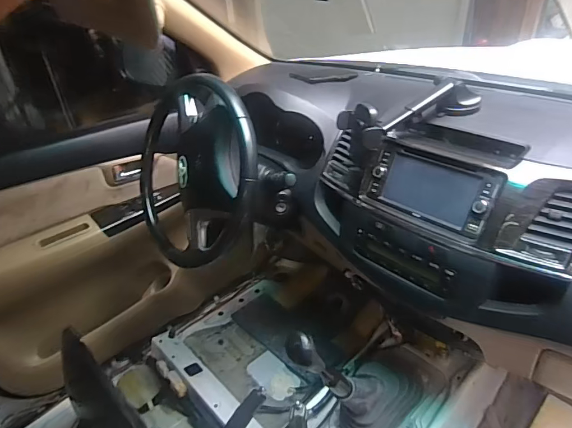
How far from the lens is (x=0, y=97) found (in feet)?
5.287

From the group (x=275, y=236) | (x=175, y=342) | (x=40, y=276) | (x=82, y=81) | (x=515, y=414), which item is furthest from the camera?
(x=82, y=81)

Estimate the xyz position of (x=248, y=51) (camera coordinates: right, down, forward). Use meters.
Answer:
(-0.106, -0.454, 1.153)

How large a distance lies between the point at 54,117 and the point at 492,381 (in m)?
1.884

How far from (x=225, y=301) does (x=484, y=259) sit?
1004mm

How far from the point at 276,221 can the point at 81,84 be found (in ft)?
4.576

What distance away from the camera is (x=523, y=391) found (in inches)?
39.67

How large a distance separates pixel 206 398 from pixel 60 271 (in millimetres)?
522

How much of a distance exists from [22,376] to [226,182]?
33.03 inches

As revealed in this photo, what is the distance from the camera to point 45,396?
1.136 meters

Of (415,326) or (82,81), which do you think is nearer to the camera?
(415,326)

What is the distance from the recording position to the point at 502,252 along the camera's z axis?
576 mm

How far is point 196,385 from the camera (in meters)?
1.075

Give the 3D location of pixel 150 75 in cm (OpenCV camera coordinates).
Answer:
(-40.9, -41.8, 124.7)

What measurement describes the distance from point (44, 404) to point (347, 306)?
0.911 m

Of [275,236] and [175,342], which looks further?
[275,236]

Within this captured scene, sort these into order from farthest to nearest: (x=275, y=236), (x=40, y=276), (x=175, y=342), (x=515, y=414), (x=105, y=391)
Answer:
(x=275, y=236) → (x=175, y=342) → (x=40, y=276) → (x=515, y=414) → (x=105, y=391)

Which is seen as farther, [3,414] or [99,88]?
[99,88]

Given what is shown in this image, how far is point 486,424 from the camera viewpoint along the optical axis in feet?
3.077

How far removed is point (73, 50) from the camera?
1703 millimetres

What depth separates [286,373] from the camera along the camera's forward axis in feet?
3.851

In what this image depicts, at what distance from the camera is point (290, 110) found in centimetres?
80.7

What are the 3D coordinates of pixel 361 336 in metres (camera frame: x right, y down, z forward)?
(0.223, 0.362, 1.212)
